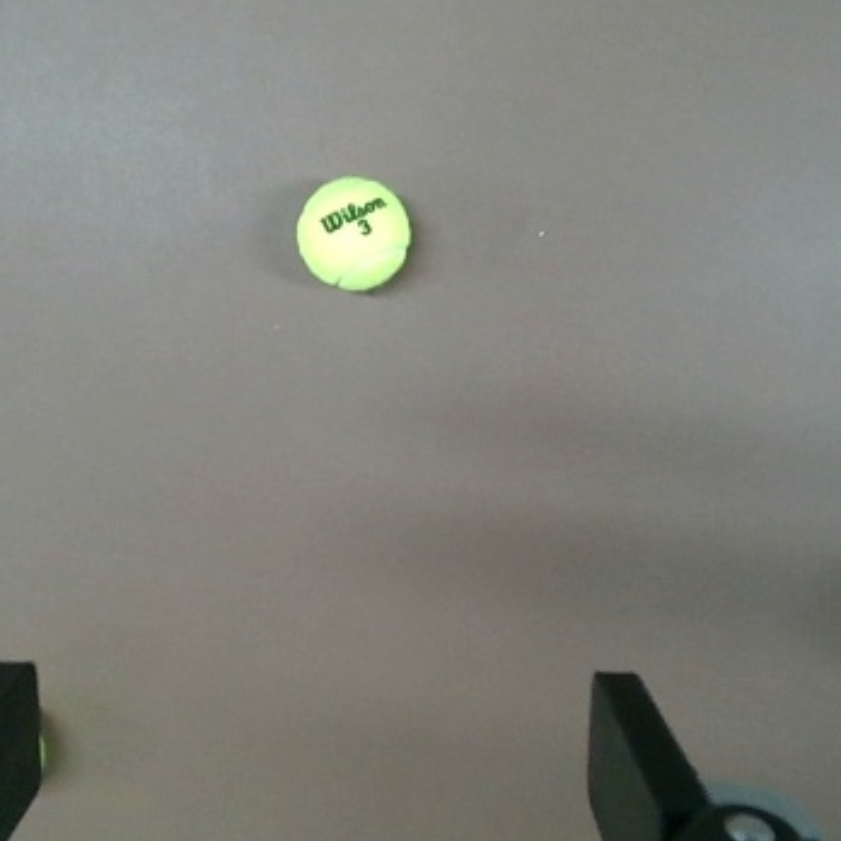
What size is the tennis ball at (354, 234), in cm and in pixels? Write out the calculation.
Real size ≈ 6.8 cm
Opposite edges: (314, 195), (395, 275)
Size in pixels = sqrt((395 - 314)^2 + (275 - 195)^2) = 114 px
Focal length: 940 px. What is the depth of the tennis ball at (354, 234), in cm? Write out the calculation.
Distance = focal length * real size / size in pixels = 940 * 6.8 / 114 = 56.1 cm
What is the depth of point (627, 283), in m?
0.620
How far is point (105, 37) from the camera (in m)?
0.601
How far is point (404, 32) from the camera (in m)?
0.602
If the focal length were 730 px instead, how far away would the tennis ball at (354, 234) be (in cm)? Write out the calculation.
Distance = focal length * real size / size in pixels = 730 * 6.8 / 114 = 43.5 cm
